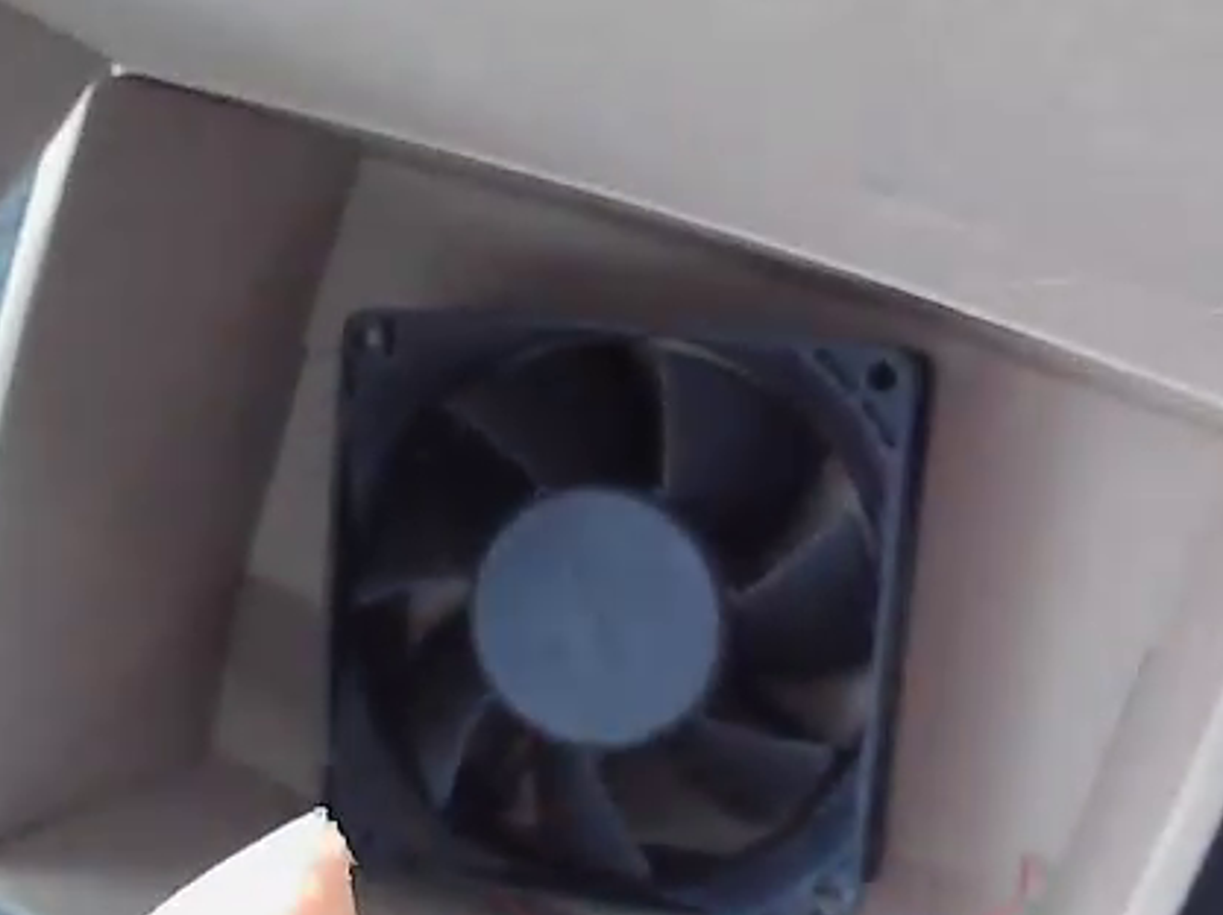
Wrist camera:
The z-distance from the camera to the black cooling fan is 250 mm.
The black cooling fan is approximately 93 mm in width.
